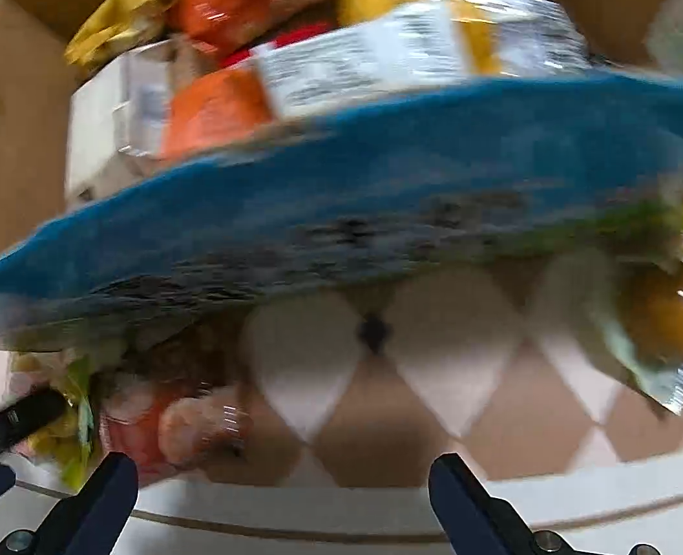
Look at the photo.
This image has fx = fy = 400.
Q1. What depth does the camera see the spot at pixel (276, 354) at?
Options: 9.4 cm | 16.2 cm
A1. 16.2 cm

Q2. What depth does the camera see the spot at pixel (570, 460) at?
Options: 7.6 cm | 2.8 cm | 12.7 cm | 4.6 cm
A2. 12.7 cm

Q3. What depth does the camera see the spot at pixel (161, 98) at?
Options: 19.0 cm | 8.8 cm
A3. 19.0 cm

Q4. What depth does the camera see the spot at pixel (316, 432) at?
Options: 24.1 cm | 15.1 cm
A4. 15.1 cm

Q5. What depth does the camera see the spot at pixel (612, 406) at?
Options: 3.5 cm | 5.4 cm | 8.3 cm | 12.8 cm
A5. 12.8 cm

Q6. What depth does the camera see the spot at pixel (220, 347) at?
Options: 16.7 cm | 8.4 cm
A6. 16.7 cm

